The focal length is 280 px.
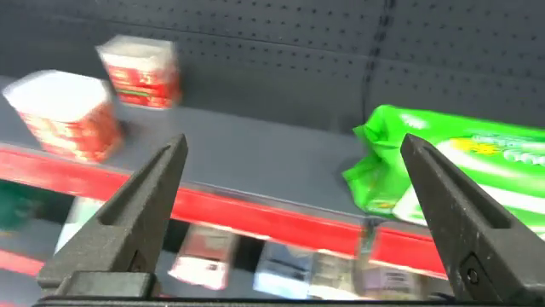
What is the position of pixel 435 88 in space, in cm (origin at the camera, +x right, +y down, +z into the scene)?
(27.6, -10.9, 47.7)

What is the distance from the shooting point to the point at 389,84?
49.0 cm

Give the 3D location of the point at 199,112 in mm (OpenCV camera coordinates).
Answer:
(-108, -58, 413)

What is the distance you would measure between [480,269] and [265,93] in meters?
0.419

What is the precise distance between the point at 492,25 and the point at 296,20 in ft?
0.945

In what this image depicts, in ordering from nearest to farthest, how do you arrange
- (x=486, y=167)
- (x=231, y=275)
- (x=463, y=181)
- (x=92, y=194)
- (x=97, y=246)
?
(x=97, y=246)
(x=463, y=181)
(x=486, y=167)
(x=92, y=194)
(x=231, y=275)

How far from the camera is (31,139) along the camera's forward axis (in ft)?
1.204

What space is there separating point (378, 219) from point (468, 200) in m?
0.209

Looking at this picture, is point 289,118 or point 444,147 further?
point 289,118

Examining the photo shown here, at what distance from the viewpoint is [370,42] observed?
456mm

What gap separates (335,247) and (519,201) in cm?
16.0

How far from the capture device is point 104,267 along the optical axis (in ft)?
0.218

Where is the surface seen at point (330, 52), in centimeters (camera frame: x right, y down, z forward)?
(9.9, -17.1, 48.0)

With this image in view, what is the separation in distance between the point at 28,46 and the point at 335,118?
655 millimetres

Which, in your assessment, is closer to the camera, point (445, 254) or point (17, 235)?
point (445, 254)

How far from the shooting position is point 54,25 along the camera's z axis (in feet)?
1.905

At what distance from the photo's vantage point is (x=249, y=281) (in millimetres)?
645

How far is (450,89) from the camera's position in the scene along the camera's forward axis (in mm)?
473

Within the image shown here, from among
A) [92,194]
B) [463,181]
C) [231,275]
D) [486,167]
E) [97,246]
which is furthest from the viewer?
[231,275]

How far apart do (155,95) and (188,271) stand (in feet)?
1.353

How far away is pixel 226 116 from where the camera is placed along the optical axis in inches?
16.21

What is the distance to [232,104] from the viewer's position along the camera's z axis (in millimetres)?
437
